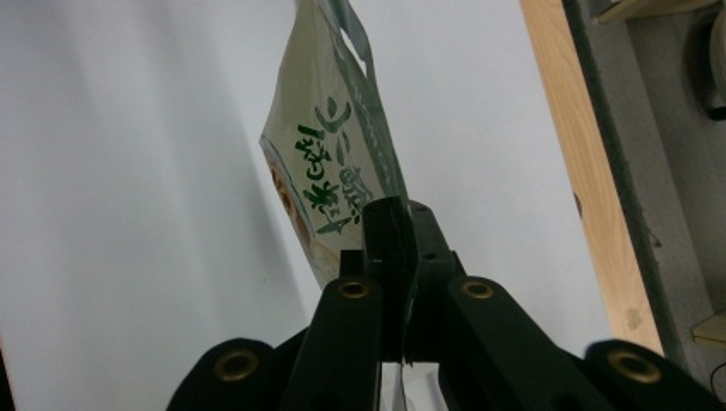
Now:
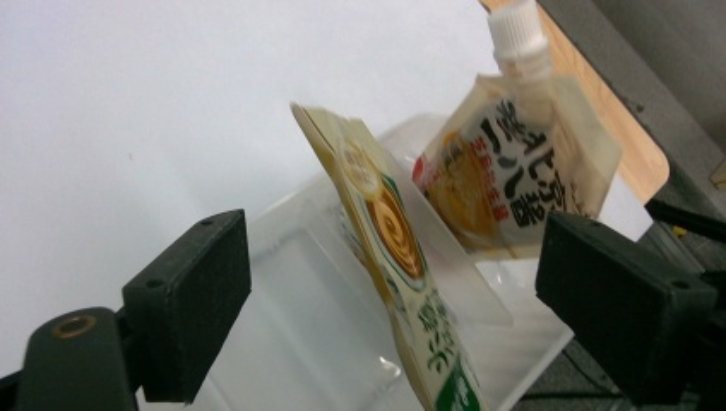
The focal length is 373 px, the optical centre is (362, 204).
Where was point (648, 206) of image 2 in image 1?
hidden
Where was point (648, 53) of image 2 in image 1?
[686, 195]
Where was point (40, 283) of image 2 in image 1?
[171, 373]
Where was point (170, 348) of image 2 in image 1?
on the gripper
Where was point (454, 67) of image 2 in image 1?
[536, 263]
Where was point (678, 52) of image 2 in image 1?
[713, 203]
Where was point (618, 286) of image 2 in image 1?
on the gripper
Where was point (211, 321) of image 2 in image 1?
on the gripper
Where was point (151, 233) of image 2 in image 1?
hidden
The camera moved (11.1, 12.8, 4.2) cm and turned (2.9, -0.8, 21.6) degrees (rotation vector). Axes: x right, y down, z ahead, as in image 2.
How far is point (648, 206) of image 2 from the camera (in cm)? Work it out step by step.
Match in image 1: hidden, so can't triangulate
Depth ≈ 110.2 cm
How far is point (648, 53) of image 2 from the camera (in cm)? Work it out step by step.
Match in image 1: (686, 195)
Lens distortion: small
Corrected for the turn = (686, 195) rotated by (-2.9, 0.8, -21.6) degrees = (670, 93)
Parallax in y = 93 - 53 = 40 px
Pixels from centre = 93 - 204 = -111 px
Depth = (focal length × move down - pixels from centre × move ahead) / parallax = (373 × 12.8 - (-111) × 4.2) / 40 = (4774.4 - (-466.2)) / 40 = 5240.6 / 40 = 131.0 cm
